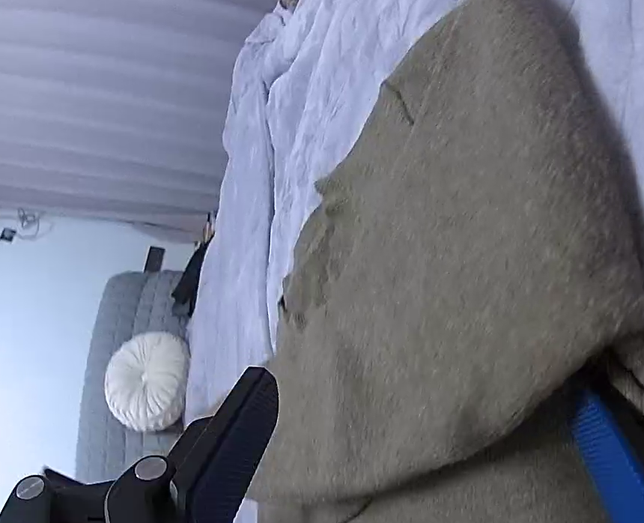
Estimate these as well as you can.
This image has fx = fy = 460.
| camera depth of the spot at (494, 63) (cm) | 14 |
| the spot at (238, 333) camera depth (cm) | 66 |
| lens-to-spot at (164, 159) distance (cm) | 207 |
| the spot at (105, 276) camera distance (cm) | 216 |
